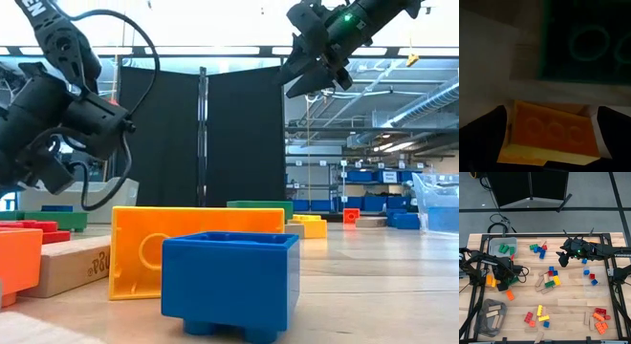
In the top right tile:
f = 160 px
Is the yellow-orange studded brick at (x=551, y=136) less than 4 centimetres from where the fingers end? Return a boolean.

true

